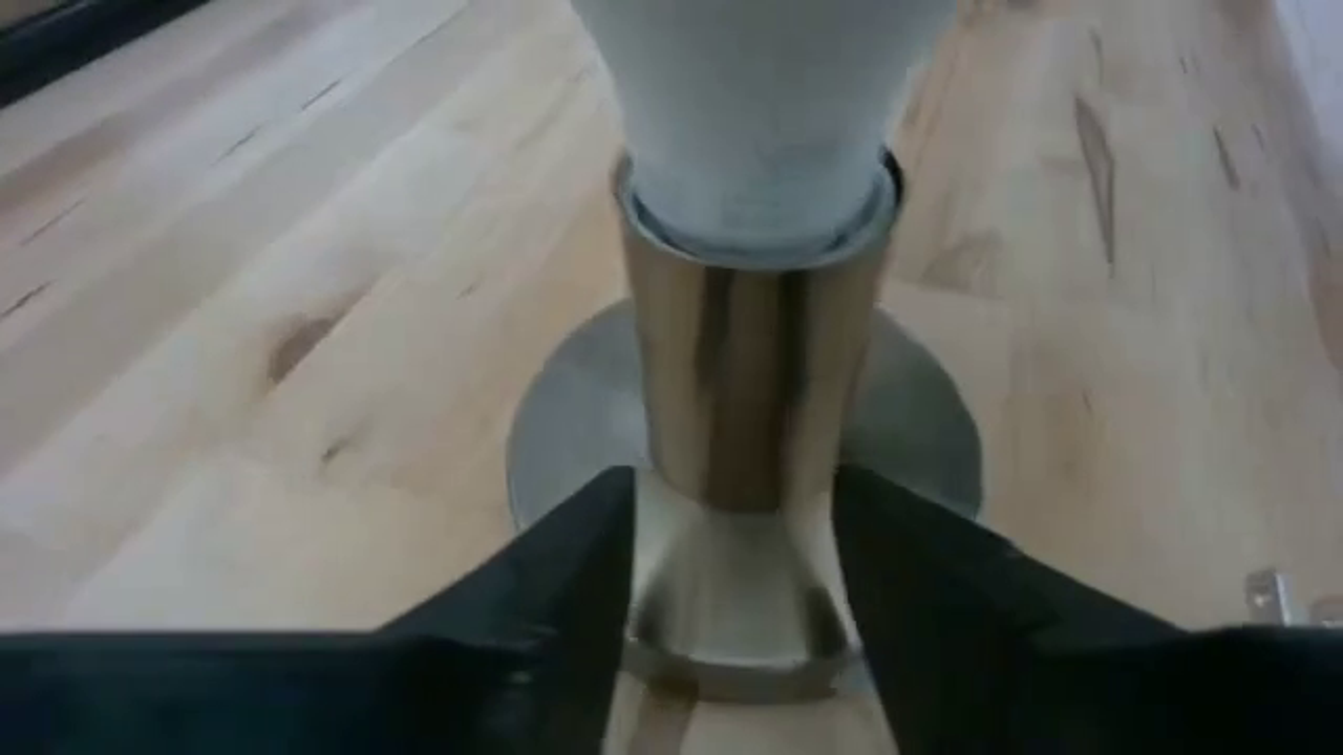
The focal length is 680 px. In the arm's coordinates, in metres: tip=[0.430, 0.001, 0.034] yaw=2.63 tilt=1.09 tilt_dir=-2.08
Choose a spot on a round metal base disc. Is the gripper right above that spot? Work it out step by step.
Round metal base disc: at (926, 428)
Spot straight below the gripper: (740, 503)
Error right in the picture ≈ 0.045 m
Error up in the picture ≈ 0.033 m
Picture right, in the arm's axes = (cos(yaw), sin(yaw)) = (cos(2.63), sin(2.63)) = (-0.872, 0.490)
Picture up, in the arm's axes = (-sin(yaw), cos(yaw)) = (-0.490, -0.872)
Move = error right · picture right + error up · picture up = 0.045 · (-0.872, 0.490) + 0.033 · (-0.490, -0.872) = (-0.055, -0.007) m
Goal = tip + move = (0.430, 0.001) + (-0.055, -0.007) = (0.375, -0.006) m
Length of the move = √((-0.055)² + (-0.007)²) = 0.055 m
Lined up (within 0.02 m)? 0.055 ≥ 0.02, so no
